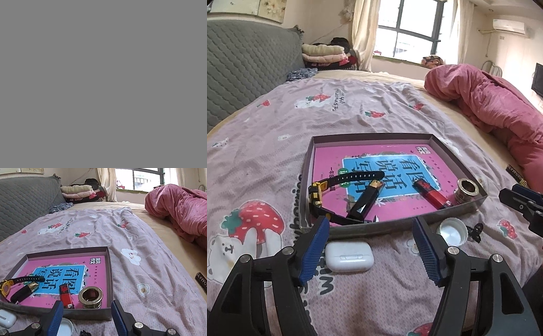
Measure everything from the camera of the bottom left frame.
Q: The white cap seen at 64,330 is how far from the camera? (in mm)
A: 164mm.
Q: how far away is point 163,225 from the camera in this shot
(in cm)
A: 71.5cm.
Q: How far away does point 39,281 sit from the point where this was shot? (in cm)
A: 27.0cm.
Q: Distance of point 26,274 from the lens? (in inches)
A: 12.1in.
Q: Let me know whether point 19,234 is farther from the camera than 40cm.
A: Yep.
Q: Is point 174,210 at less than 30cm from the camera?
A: Nope.
